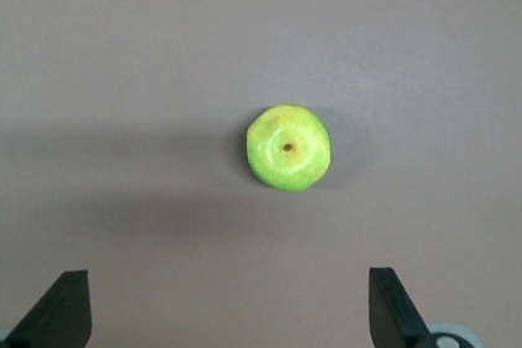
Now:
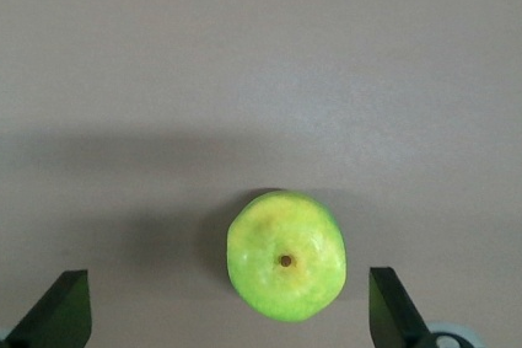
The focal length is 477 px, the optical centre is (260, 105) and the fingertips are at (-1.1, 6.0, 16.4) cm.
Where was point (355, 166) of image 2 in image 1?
[340, 90]
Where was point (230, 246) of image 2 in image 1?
[248, 138]
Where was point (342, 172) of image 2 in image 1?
[330, 95]
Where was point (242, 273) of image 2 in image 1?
[257, 155]
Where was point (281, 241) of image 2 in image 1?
[284, 133]
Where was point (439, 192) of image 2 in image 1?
[403, 110]
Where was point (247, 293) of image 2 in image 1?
[260, 168]
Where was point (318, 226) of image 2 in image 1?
[310, 123]
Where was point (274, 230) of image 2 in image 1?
[280, 126]
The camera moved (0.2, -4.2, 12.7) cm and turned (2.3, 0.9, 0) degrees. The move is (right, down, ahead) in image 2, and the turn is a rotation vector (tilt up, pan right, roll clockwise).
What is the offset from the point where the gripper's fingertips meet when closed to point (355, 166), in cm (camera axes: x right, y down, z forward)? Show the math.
Same point in image 1: (340, 90)
Lens distortion: small
Without the rotation = (340, 90) rotated by (-2.3, -0.9, 0) degrees = (332, 109)
Disparity in y = 109 − 166 = -57 px
Pixels from centre = 109 − 105 = 4 px
Depth = (focal length × move down − pixels from centre × move ahead) ÷ disparity = (477 × (-4.2) − 4 × 12.7) ÷ (-57) = (-2003.4 − 50.8) ÷ (-57) = -2054.2 ÷ (-57) = 36.0 cm
Right of the camera = (x − centre x) × depth ÷ focal length = (355 − 260) × 36.0 ÷ 477 = 7.2 cm
Down from the camera = (y − centre y) × depth ÷ focal length = (166 − 105) × 36.0 ÷ 477 = 4.6 cm
Offset = (right, down, depth) − fingertips = (7.2, 4.6, 36.0) − (-1.1, 6.0, 16.4) = (8.3, -1.4, 19.6) cm
Is that point where the fingertips would close? no
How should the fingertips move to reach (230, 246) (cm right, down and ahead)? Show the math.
Same point in image 1: (248, 138)
Lens distortion: small
Without the rotation = (248, 138) rotated by (-2.3, -0.9, 0) degrees = (240, 157)
Disparity in y = 157 − 246 = -89 px
Pixels from centre = 157 − 105 = 52 px
Depth = (focal length × move down − pixels from centre × move ahead) ÷ disparity = (477 × (-4.2) − 52 × 12.7) ÷ (-89) = (-2003.4 − 660.4) ÷ (-89) = -2663.8 ÷ (-89) = 29.9 cm
Right of the camera = (x − centre x) × depth ÷ focal length = (230 − 260) × 29.9 ÷ 477 = -1.9 cm
Down from the camera = (y − centre y) × depth ÷ focal length = (246 − 105) × 29.9 ÷ 477 = 8.8 cm
Offset = (right, down, depth) − fingertips = (-1.9, 8.8, 29.9) − (-1.1, 6.0, 16.4) = (-0.8, 2.8, 13.5) cm
Is that point where the fingertips would close? no
